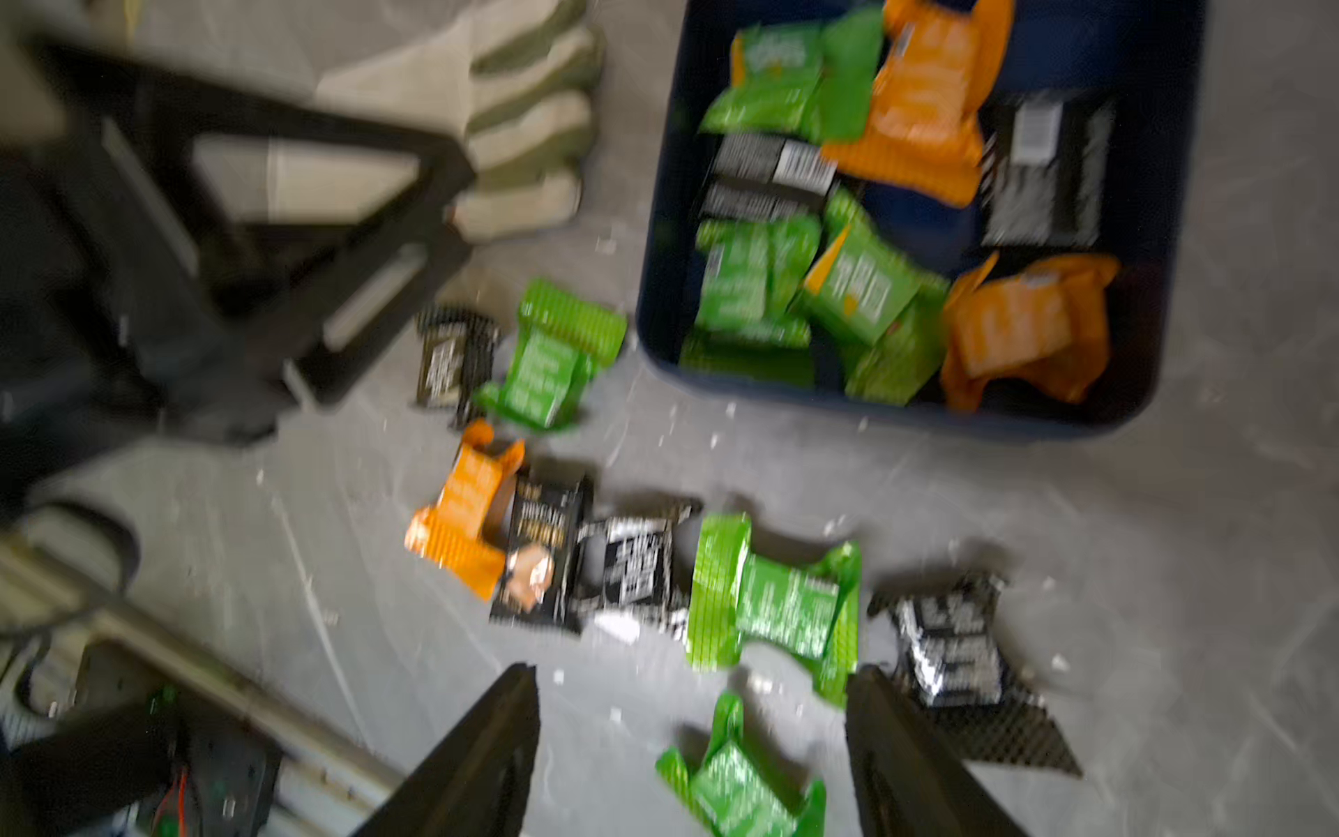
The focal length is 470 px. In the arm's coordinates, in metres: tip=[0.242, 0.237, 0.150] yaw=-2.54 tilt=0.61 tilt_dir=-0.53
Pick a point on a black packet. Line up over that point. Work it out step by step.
Black packet: at (462, 335)
Where the gripper would land: (757, 562)
Error right in the picture ≈ -0.171 m
Error up in the picture ≈ 0.110 m
Picture right, in the arm's axes = (cos(yaw), sin(yaw)) = (cos(-2.54), sin(-2.54)) = (-0.824, -0.566)
Picture up, in the arm's axes = (-sin(yaw), cos(yaw)) = (0.566, -0.824)
Move = error right * picture right + error up * picture up = -0.171 * (-0.824, -0.566) + 0.110 * (0.566, -0.824) = (0.203, 0.006) m
Goal = tip + move = (0.242, 0.237) + (0.203, 0.006) = (0.445, 0.243) m
Distance to move = sqrt(0.203^2 + 0.006^2) = 0.203 m
Lined up before the move (within 0.02 m)? 0.203 >= 0.02, so no
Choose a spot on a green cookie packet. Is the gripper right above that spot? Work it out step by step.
Green cookie packet: at (569, 344)
Where the gripper would land: (757, 562)
Error right in the picture ≈ -0.105 m
Error up in the picture ≈ 0.103 m
Picture right, in the arm's axes = (cos(yaw), sin(yaw)) = (cos(-2.54), sin(-2.54)) = (-0.824, -0.566)
Picture up, in the arm's axes = (-sin(yaw), cos(yaw)) = (0.566, -0.824)
Move = error right * picture right + error up * picture up = -0.105 * (-0.824, -0.566) + 0.103 * (0.566, -0.824) = (0.145, -0.025) m
Goal = tip + move = (0.242, 0.237) + (0.145, -0.025) = (0.387, 0.212) m
Distance to move = sqrt(0.145^2 + (-0.025)^2) = 0.147 m
Lined up (within 0.02 m)? 0.147 >= 0.02, so no
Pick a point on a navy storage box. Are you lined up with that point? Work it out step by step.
Navy storage box: at (1123, 47)
Where the gripper would land: (757, 562)
Error right in the picture ≈ 0.152 m
Error up in the picture ≈ 0.205 m
Picture right, in the arm's axes = (cos(yaw), sin(yaw)) = (cos(-2.54), sin(-2.54)) = (-0.824, -0.566)
Picture up, in the arm's axes = (-sin(yaw), cos(yaw)) = (0.566, -0.824)
Move = error right * picture right + error up * picture up = 0.152 * (-0.824, -0.566) + 0.205 * (0.566, -0.824) = (-0.009, -0.255) m
Goal = tip + move = (0.242, 0.237) + (-0.009, -0.255) = (0.233, -0.018) m
Distance to move = sqrt((-0.009)^2 + (-0.255)^2) = 0.255 m
Lined up (within 0.02 m)? 0.255 >= 0.02, so no
